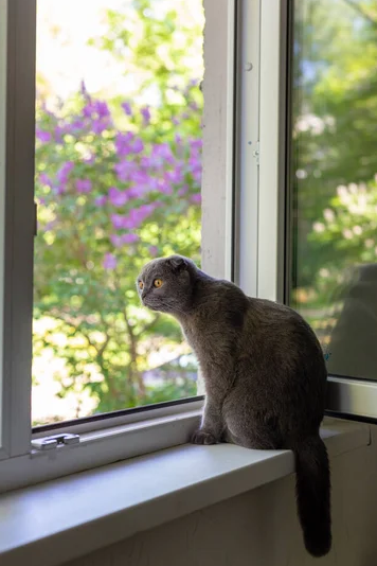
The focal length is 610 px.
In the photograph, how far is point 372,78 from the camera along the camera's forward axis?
132cm

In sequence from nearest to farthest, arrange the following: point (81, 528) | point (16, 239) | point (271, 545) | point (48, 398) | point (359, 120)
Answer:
1. point (81, 528)
2. point (16, 239)
3. point (271, 545)
4. point (359, 120)
5. point (48, 398)

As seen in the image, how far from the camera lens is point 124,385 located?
7.27ft

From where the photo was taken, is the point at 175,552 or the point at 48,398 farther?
the point at 48,398

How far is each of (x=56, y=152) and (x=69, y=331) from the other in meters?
0.65

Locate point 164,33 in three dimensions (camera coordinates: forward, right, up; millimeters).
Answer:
(2441, -95, 995)

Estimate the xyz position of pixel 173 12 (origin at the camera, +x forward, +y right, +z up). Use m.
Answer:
(2.45, -0.06, 1.08)

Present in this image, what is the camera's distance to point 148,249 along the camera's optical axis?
2.35m

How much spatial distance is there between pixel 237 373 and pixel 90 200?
1.29 metres

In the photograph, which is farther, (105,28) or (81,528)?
(105,28)

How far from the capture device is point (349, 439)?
4.29 feet

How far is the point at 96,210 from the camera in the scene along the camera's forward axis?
7.46ft

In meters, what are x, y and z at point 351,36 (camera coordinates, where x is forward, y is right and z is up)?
(1.35, 0.36, 0.54)

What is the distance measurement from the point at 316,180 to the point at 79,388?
45.7 inches

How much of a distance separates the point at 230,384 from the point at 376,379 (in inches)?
14.1

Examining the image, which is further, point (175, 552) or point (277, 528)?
point (277, 528)

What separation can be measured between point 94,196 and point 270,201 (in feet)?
3.35

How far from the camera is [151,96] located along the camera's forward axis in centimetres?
243

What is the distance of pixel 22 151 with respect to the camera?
0.91 m

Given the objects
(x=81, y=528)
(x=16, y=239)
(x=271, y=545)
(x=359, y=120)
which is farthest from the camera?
(x=359, y=120)

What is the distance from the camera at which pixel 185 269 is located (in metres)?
1.21

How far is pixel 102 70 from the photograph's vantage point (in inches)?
90.5

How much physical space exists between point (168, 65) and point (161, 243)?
2.37 feet
